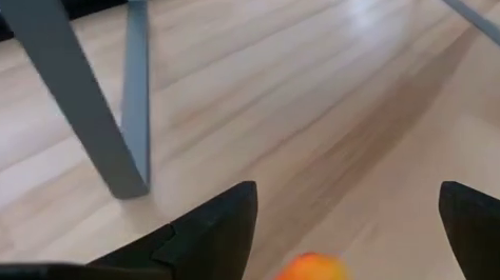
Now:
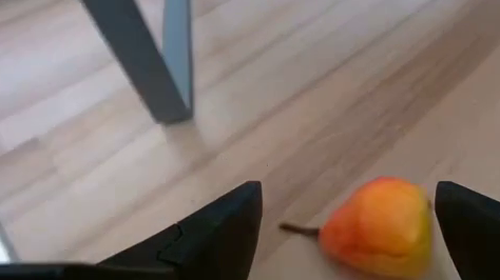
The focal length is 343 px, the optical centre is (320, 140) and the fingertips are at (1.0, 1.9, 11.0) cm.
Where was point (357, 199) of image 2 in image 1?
[287, 272]
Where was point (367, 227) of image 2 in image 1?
out of view
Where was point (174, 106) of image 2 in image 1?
[132, 181]
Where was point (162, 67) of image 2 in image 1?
[121, 142]
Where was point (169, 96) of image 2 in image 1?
[126, 171]
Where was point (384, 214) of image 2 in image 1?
out of view
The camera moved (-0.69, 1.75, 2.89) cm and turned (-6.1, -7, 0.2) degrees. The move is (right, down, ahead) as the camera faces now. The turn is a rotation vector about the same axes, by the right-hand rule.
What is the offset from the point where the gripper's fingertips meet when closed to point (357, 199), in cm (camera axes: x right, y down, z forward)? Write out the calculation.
Same point in image 1: (287, 272)
Lens distortion: small
Without the rotation = (287, 272) rotated by (6.1, 7, -0.2) degrees = (330, 231)
Disparity in y = 231 − 199 = 32 px
Pixels from centre = 231 − 140 = 91 px
Depth = (focal length × move down − pixels from centre × move ahead) / disparity = (343 × 1.75 − 91 × 2.89) / 32 = (600.25 − 262.99) / 32 = 337.26 / 32 = 10.5 cm
Right of the camera = (x − centre x) × depth / focal length = (357 − 320) × 10.5 / 343 = 1.1 cm
Down from the camera = (y − centre y) × depth / focal length = (199 − 140) × 10.5 / 343 = 1.8 cm
From the fingertips = (right, down, depth) − fingertips = (1.1, 1.8, 10.5) − (1.0, 1.9, 11.0) = (0.1, -0.1, -0.5) cm
Between the fingers? yes
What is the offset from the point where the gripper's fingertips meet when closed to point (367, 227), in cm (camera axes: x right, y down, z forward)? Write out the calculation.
Same point in image 1: out of view, so can't triangulate
Depth ≈ 9.7 cm
Right of the camera = (x − centre x) × depth / focal length = (367 − 320) × 9.7 / 343 = 1.3 cm
Down from the camera = (y − centre y) × depth / focal length = (227 − 140) × 9.7 / 343 = 2.5 cm
From the fingertips = (right, down, depth) − fingertips = (1.3, 2.5, 9.7) − (1.0, 1.9, 11.0) = (0.3, 0.6, -1.3) cm
Between the fingers? yes
